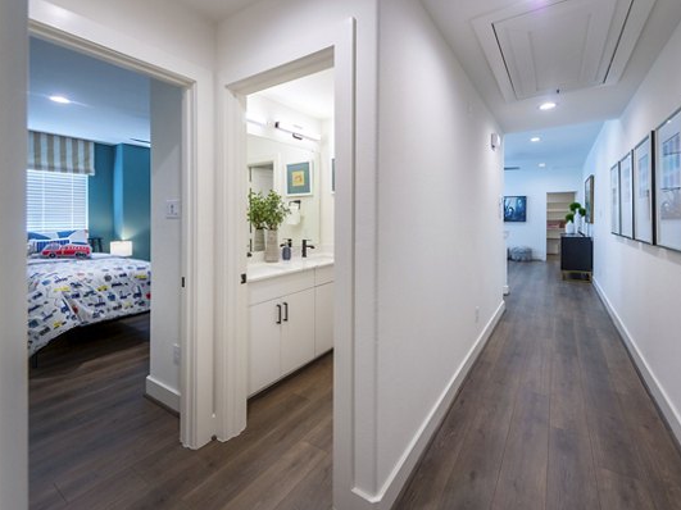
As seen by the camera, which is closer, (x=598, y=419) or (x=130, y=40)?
(x=130, y=40)

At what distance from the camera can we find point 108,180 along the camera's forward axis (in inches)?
238

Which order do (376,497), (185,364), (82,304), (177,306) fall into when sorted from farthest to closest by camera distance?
(82,304), (177,306), (185,364), (376,497)

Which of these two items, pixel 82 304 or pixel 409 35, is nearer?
pixel 409 35

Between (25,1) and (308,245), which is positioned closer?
(25,1)

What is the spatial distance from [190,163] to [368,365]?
4.38 ft

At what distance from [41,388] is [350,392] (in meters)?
2.52

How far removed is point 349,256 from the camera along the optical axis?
1351 mm

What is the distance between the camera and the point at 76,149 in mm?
5640

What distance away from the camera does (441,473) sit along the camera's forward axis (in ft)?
5.30

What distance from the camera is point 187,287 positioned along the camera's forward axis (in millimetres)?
1841

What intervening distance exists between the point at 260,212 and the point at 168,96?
3.48ft

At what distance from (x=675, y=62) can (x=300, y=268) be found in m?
2.63

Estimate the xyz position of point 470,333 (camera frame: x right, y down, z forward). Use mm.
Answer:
(1064, 644, 2726)

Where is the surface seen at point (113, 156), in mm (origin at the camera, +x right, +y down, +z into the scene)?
(-3911, -1698, 6080)

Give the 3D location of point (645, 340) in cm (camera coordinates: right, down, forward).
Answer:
(231, 64, 246)

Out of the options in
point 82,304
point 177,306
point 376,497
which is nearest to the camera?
point 376,497

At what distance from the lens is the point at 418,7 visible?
5.28 ft

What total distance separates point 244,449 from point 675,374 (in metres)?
2.44

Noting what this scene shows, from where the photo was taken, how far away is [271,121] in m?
3.03

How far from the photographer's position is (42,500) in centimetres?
155

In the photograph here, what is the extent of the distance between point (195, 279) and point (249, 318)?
1.62ft

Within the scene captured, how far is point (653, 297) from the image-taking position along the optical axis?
2303 millimetres
